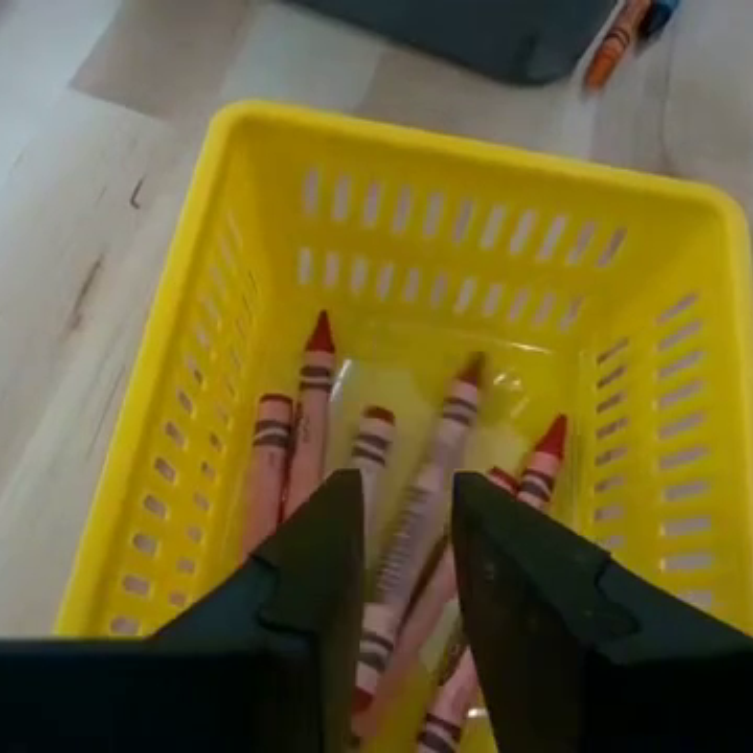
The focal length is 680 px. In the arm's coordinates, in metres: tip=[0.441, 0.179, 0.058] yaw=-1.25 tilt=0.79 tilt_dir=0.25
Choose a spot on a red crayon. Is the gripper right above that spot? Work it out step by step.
Red crayon: at (316, 364)
Spot straight below the gripper: (375, 565)
Gap right in the picture ≈ -0.015 m
Gap up in the picture ≈ 0.046 m
Picture right, in the arm's axes = (cos(yaw), sin(yaw)) = (cos(-1.25), sin(-1.25)) = (0.315, -0.949)
Picture up, in the arm's axes = (-sin(yaw), cos(yaw)) = (0.949, 0.315)
Move = gap right × picture right + gap up × picture up = -0.015 × (0.315, -0.949) + 0.046 × (0.949, 0.315) = (0.039, 0.029) m
Goal = tip + move = (0.441, 0.179) + (0.039, 0.029) = (0.480, 0.208) m
Distance to move = √(0.039² + 0.029²) = 0.049 m
Lined up (within 0.02 m)? 0.049 ≥ 0.02, so no
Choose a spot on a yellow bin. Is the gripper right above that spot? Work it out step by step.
Yellow bin: at (555, 262)
Spot straight below the gripper: (375, 565)
Gap right in the picture ≈ 0.040 m
Gap up in the picture ≈ 0.064 m
Picture right, in the arm's axes = (cos(yaw), sin(yaw)) = (cos(-1.25), sin(-1.25)) = (0.315, -0.949)
Picture up, in the arm's axes = (-sin(yaw), cos(yaw)) = (0.949, 0.315)
Move = gap right × picture right + gap up × picture up = 0.040 × (0.315, -0.949) + 0.064 × (0.949, 0.315) = (0.073, -0.018) m
Goal = tip + move = (0.441, 0.179) + (0.073, -0.018) = (0.514, 0.161) m
Distance to move = √(0.073² + (-0.018)²) = 0.075 m
Lined up (within 0.02 m)? 0.075 ≥ 0.02, so no
